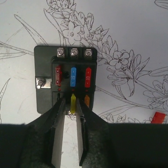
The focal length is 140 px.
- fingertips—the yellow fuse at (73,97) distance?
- That's about 0.009 meters.
